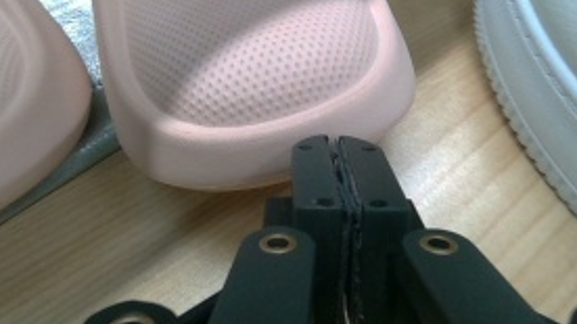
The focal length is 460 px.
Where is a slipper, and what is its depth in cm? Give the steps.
Location: (256, 61)
Endpoints: (101, 60), (408, 60)
Apparent size = 408 - 101 = 307 px
Real size: about 8.1 cm
Depth = focal length * real size / apparent size = 460 * 8.1 / 307 = 12.1 cm
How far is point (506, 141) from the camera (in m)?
0.15
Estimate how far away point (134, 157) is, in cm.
12.0
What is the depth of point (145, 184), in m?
0.15
